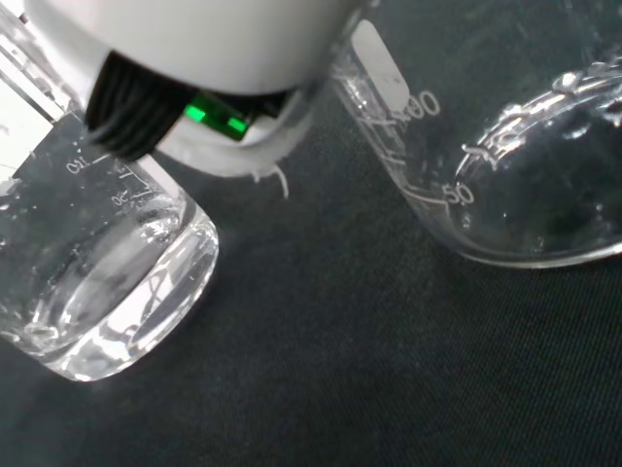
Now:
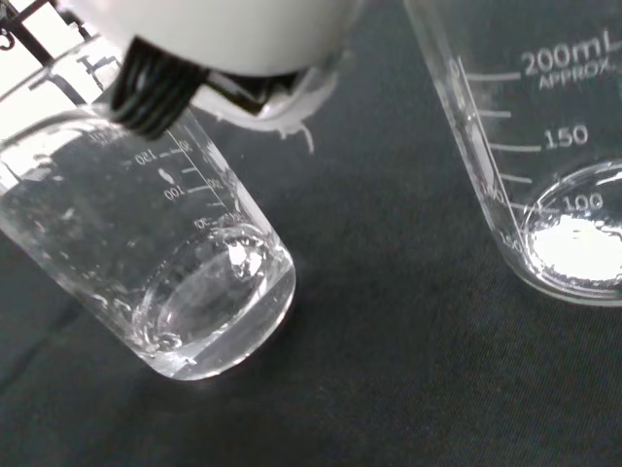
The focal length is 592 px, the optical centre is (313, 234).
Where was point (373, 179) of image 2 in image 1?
[317, 132]
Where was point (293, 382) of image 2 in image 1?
[198, 368]
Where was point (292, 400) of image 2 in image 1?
[193, 388]
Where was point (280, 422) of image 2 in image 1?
[177, 416]
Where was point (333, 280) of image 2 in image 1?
[259, 247]
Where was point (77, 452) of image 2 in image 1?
out of view
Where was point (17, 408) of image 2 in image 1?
out of view
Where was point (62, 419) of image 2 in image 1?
out of view
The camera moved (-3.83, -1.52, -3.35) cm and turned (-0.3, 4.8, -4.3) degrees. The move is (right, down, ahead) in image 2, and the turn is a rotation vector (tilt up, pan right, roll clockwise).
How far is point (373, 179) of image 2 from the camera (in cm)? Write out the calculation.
In image 1: (317, 132)
Lens distortion: small
Without the rotation = (317, 132) rotated by (0.3, -4.8, 4.3) degrees = (275, 127)
Shift in x = 275 - 373 = -98 px
Pixels from centre = 275 - 313 = -38 px
Depth = (focal length * move right - pixels from centre * move ahead) / shift = (592 * (-3.83) - (-38) * (-3.35)) / (-98) = (-2267.36 - 127.3) / (-98) = -2394.66 / (-98) = 24.4 cm
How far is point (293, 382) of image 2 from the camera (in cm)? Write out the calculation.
In image 1: (198, 368)
Lens distortion: small
Without the rotation = (198, 368) rotated by (0.3, -4.8, 4.3) degrees = (136, 356)
Shift in x = 136 - 293 = -157 px
Pixels from centre = 136 - 313 = -177 px
Depth = (focal length * move right - pixels from centre * move ahead) / shift = (592 * (-3.83) - (-177) * (-3.35)) / (-157) = (-2267.36 - 592.95) / (-157) = -2860.31 / (-157) = 18.2 cm
